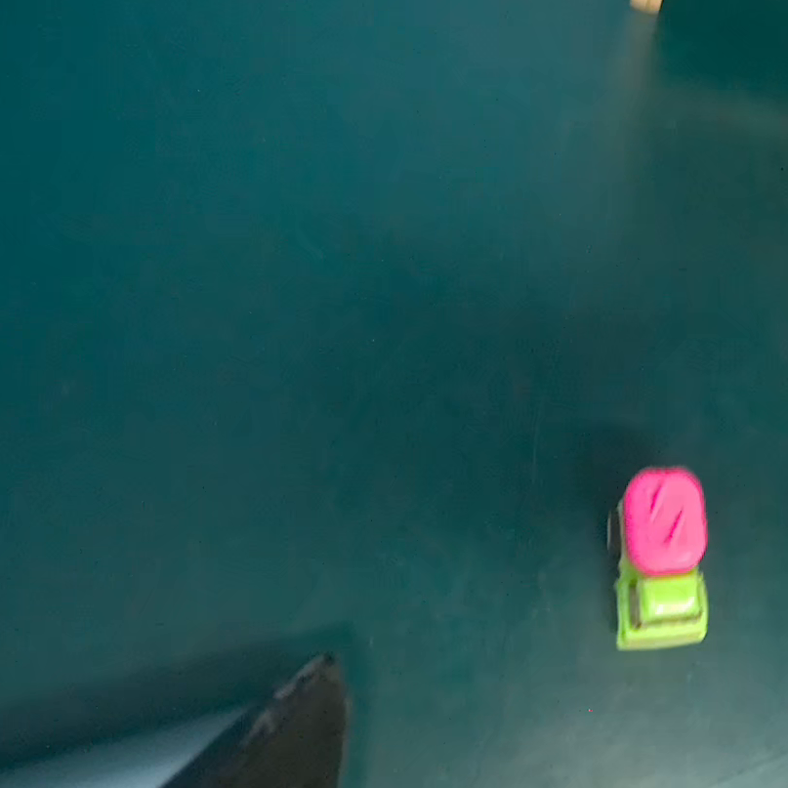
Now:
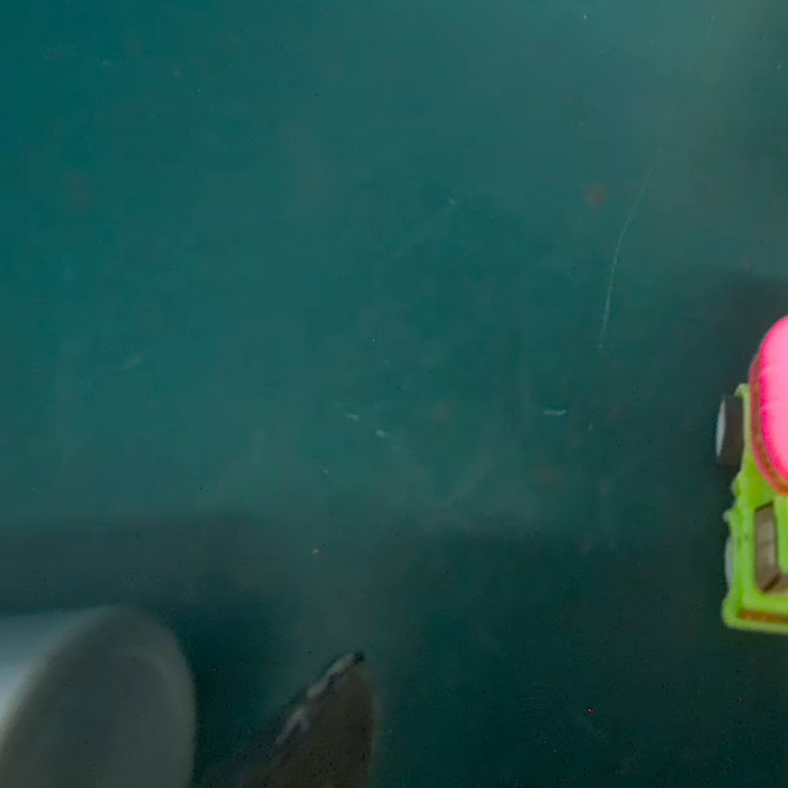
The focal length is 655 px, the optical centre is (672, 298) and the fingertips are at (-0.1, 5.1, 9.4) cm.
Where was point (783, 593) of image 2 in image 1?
[646, 629]
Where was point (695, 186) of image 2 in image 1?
[584, 368]
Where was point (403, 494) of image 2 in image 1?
[420, 599]
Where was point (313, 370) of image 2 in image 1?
[352, 528]
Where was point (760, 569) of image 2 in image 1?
[633, 617]
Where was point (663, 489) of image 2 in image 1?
[577, 571]
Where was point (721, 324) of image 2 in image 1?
[606, 460]
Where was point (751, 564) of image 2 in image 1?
[629, 614]
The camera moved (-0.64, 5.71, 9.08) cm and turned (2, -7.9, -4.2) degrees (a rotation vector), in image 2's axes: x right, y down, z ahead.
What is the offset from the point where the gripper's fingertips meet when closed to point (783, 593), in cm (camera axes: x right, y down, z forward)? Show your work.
Match in image 1: (646, 629)
Lens distortion: small
With the camera's turn undone = (646, 629) rotated by (-2, 7.9, 4.2) degrees = (711, 659)
Parallax in x = 711 - 783 = -72 px
Pixels from centre = 711 - 672 = 39 px
Depth = (focal length * move right - pixels from centre * move ahead) / parallax = (655 * (-0.64) - 39 * 9.08) / (-72) = (-419.2 - 354.12) / (-72) = -773.32 / (-72) = 10.7 cm
Right of the camera ≈ 1.8 cm
Down from the camera ≈ 4.5 cm
Offset = (right, down, depth) - fingertips = (1.8, 4.5, 10.7) - (-0.1, 5.1, 9.4) = (1.9, -0.6, 1.3) cm
Would the fingertips close on that exact spot? maybe
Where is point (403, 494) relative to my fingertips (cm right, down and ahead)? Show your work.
Match in image 1: (420, 599)
Lens distortion: small, but non-square pixels can throw off triangulation
Depth by eye ≈ 12.7 cm
Right of the camera ≈ -5.2 cm
Down from the camera ≈ 3.5 cm
Offset = (right, down, depth) - fingertips = (-5.2, 3.5, 12.7) - (-0.1, 5.1, 9.4) = (-5.1, -1.6, 3.3) cm
Would the fingertips close on that exact spot? no
